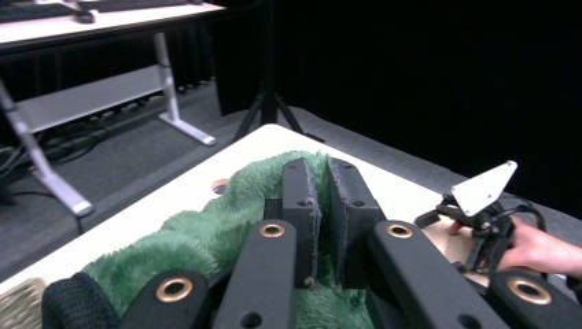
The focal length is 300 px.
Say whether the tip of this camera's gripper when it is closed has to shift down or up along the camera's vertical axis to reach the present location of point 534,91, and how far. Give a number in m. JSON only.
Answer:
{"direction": "up", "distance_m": 0.253}

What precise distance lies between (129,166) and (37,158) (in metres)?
0.392

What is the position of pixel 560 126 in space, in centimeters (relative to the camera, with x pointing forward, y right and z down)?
(97.8, 89.1, -12.6)

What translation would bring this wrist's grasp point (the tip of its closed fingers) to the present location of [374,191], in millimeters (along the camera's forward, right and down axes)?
(469, 152, 44)

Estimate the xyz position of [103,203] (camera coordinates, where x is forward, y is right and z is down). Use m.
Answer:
(1.410, -0.893, 0.185)

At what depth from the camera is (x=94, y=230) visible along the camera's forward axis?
0.464 metres

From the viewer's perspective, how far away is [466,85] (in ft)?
3.651

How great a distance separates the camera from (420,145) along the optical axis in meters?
1.311

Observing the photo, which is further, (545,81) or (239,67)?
(239,67)

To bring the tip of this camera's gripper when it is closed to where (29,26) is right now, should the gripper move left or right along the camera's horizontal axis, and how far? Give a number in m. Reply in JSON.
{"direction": "left", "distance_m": 0.867}

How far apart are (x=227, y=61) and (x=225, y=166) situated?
1165mm

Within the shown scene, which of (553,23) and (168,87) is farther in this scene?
(168,87)

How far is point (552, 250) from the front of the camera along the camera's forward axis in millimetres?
386

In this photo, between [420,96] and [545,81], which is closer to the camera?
[545,81]

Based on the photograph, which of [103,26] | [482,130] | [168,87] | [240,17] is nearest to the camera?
[103,26]

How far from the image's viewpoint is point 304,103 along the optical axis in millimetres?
1684

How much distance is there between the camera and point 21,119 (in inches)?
51.04

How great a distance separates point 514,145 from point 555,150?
4.51 inches

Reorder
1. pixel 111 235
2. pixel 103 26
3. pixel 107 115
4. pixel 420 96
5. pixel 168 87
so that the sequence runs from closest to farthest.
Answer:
pixel 111 235, pixel 103 26, pixel 420 96, pixel 168 87, pixel 107 115

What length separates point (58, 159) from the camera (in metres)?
1.641

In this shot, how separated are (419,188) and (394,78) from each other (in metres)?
0.820

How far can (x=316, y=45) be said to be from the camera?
1472 millimetres

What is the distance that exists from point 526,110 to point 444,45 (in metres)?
0.363

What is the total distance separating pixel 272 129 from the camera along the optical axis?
0.734 m

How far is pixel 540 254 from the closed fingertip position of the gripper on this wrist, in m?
0.430

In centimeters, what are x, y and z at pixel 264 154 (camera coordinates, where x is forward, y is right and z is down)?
(65.6, -5.9, -2.3)

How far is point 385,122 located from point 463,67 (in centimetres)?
39.1
